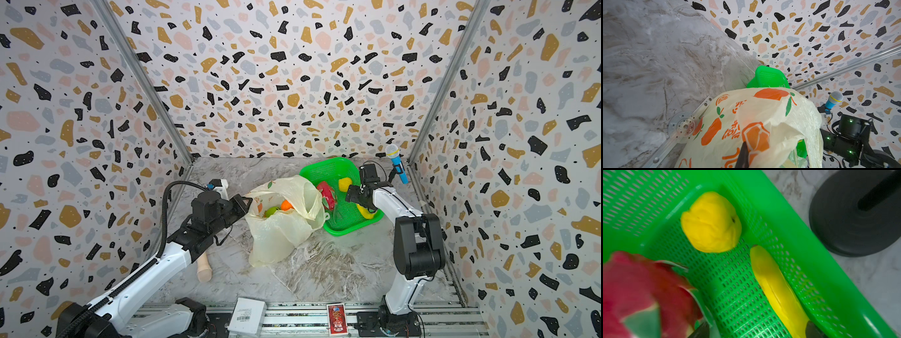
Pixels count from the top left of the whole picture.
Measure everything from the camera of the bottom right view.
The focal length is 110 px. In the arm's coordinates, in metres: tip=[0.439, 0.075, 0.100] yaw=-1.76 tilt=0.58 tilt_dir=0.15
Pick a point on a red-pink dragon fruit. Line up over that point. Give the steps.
Red-pink dragon fruit: at (636, 303)
Going straight down, the gripper lands at: (767, 304)
Gap right in the image ≈ -0.112 m
Gap up in the image ≈ 0.017 m
Image right, in the arm's axes = (cos(yaw), sin(yaw)) = (cos(-1.76), sin(-1.76)) = (-0.188, -0.982)
Image up, in the arm's axes = (-sin(yaw), cos(yaw)) = (0.982, -0.188)
Move = gap right × image right + gap up × image up = -0.112 × (-0.188, -0.982) + 0.017 × (0.982, -0.188) = (0.038, 0.107) m
Target = tip + move = (0.439, 0.075) + (0.038, 0.107) = (0.477, 0.182) m
Distance to move = √(0.038² + 0.107²) = 0.114 m
Lined up already (within 0.02 m)? 0.114 ≥ 0.02, so no
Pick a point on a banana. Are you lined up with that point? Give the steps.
Banana: at (778, 293)
Going straight down, the gripper lands at: (767, 304)
Gap right in the image ≈ 0.018 m
Gap up in the image ≈ 0.021 m
Image right, in the arm's axes = (cos(yaw), sin(yaw)) = (cos(-1.76), sin(-1.76)) = (-0.188, -0.982)
Image up, in the arm's axes = (-sin(yaw), cos(yaw)) = (0.982, -0.188)
Move = gap right × image right + gap up × image up = 0.018 × (-0.188, -0.982) + 0.021 × (0.982, -0.188) = (0.017, -0.022) m
Target = tip + move = (0.439, 0.075) + (0.017, -0.022) = (0.456, 0.053) m
Distance to move = √(0.017² + (-0.022)²) = 0.028 m
Lined up (within 0.02 m)? 0.028 ≥ 0.02, so no
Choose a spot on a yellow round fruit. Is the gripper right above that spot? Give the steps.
Yellow round fruit: at (711, 222)
Going straight down, the gripper lands at: (767, 304)
Gap right in the image ≈ -0.056 m
Gap up in the image ≈ 0.098 m
Image right, in the arm's axes = (cos(yaw), sin(yaw)) = (cos(-1.76), sin(-1.76)) = (-0.188, -0.982)
Image up, in the arm's axes = (-sin(yaw), cos(yaw)) = (0.982, -0.188)
Move = gap right × image right + gap up × image up = -0.056 × (-0.188, -0.982) + 0.098 × (0.982, -0.188) = (0.107, 0.037) m
Target = tip + move = (0.439, 0.075) + (0.107, 0.037) = (0.546, 0.112) m
Distance to move = √(0.107² + 0.037²) = 0.113 m
Lined up (within 0.02 m)? 0.113 ≥ 0.02, so no
